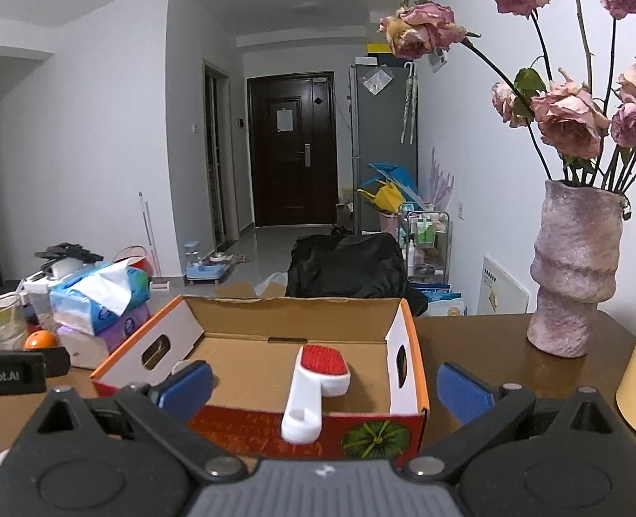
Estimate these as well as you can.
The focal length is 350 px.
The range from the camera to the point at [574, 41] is twenty-three inches.
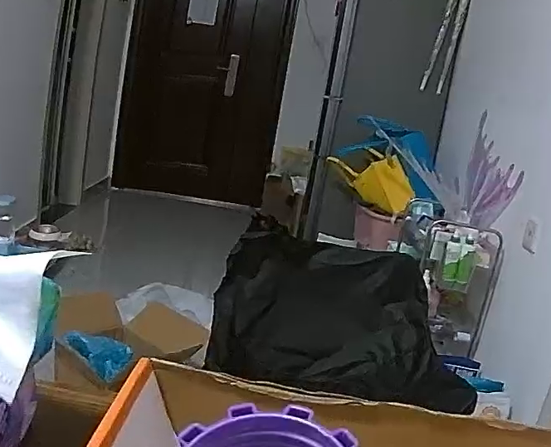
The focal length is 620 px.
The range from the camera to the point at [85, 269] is one hundred twelve inches.
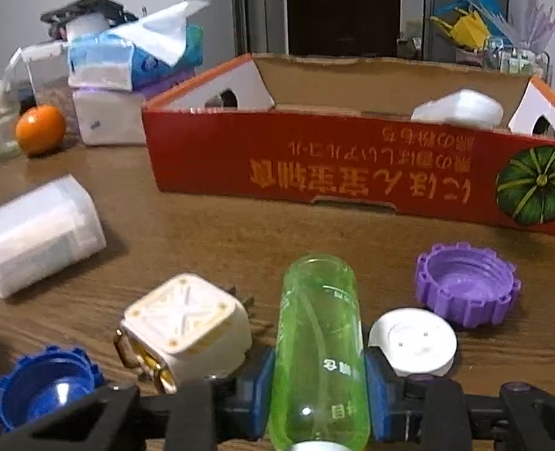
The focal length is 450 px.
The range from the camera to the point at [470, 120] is eight inches.
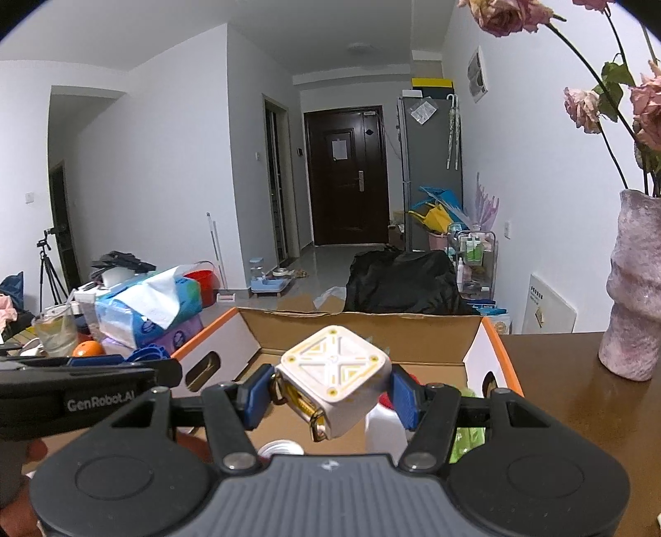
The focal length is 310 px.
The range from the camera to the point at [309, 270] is one hundred thirty-eight inches.
